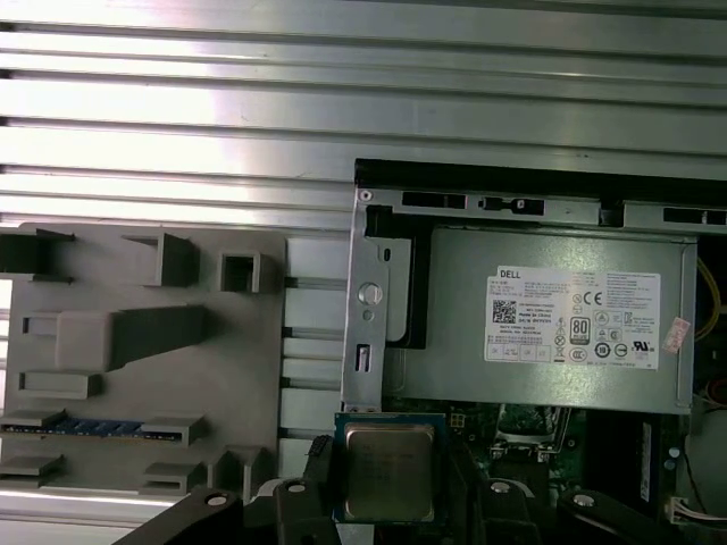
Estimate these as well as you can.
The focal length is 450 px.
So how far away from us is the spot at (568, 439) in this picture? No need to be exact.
33 centimetres

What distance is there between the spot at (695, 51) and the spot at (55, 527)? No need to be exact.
64 centimetres

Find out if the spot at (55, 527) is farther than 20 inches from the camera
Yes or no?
No

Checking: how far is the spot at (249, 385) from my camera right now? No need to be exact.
35 centimetres

